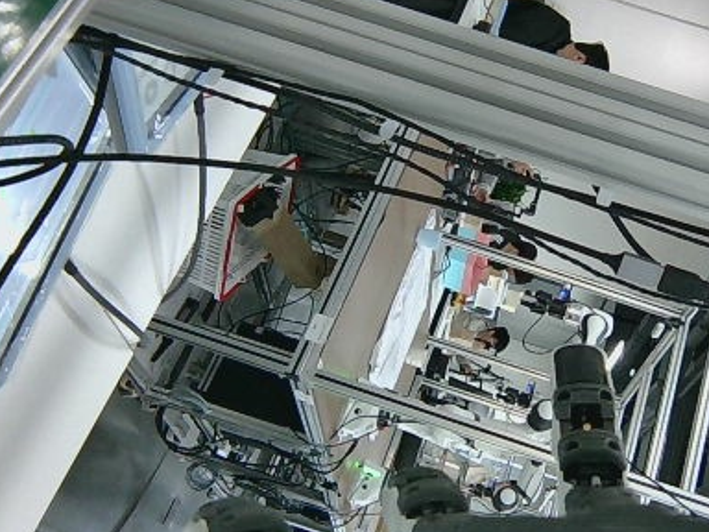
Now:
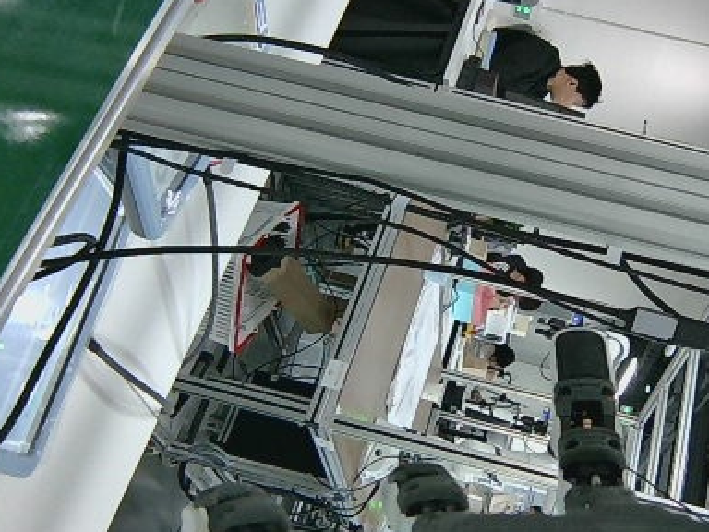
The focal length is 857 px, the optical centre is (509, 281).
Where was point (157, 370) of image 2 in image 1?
[136, 301]
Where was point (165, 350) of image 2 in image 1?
[145, 282]
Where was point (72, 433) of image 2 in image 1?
[45, 354]
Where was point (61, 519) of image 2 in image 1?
[28, 441]
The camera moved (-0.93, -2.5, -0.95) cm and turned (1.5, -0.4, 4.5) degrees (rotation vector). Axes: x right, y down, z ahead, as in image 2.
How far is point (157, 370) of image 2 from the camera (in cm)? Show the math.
Match in image 1: (136, 301)
Lens distortion: small
Corrected for the turn = (136, 301) rotated by (-1.5, 0.4, -4.5) degrees = (146, 352)
Disparity in y = 352 - 370 = -18 px
Pixels from centre = 352 - 281 = 71 px
Depth = (focal length * move down - pixels from centre * move ahead) / disparity = (857 * (-2.5) - 71 * (-0.95)) / (-18) = (-2142.5 - (-67.45)) / (-18) = -2075.05 / (-18) = 115.3 cm
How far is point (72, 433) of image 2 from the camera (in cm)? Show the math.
Match in image 1: (45, 354)
Lens distortion: small
Corrected for the turn = (45, 354) rotated by (-1.5, 0.4, -4.5) degrees = (59, 412)
Disparity in y = 412 - 433 = -21 px
Pixels from centre = 412 - 281 = 131 px
Depth = (focal length * move down - pixels from centre * move ahead) / disparity = (857 * (-2.5) - 131 * (-0.95)) / (-21) = (-2142.5 - (-124.45)) / (-21) = -2018.05 / (-21) = 96.1 cm
